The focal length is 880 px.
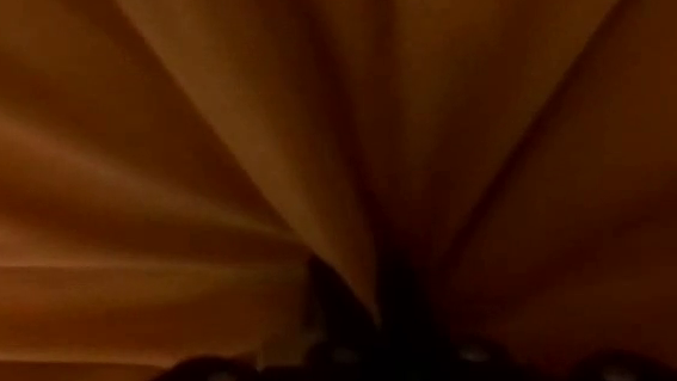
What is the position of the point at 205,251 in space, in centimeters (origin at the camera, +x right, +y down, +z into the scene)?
(-2.3, 1.1, 15.1)

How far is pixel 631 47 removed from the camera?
14.0cm

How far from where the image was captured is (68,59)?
0.140 meters

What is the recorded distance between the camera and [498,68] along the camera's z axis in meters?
0.141

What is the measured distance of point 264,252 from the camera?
15.3cm

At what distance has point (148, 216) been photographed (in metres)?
0.149

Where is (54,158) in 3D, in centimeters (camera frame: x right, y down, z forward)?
(-4.8, -0.5, 14.2)

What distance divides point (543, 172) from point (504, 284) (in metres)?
0.019

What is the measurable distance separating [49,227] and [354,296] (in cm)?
5.4

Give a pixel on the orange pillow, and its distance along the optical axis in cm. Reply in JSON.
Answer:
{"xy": [108, 7], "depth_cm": 13.9}

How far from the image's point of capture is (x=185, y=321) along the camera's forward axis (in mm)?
158

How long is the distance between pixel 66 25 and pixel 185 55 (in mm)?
23

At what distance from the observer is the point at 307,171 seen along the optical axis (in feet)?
0.458

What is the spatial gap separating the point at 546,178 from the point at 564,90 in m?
0.014

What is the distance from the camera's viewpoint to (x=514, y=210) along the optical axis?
14.9cm

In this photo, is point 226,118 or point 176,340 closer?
point 226,118

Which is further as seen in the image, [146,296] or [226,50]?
[146,296]
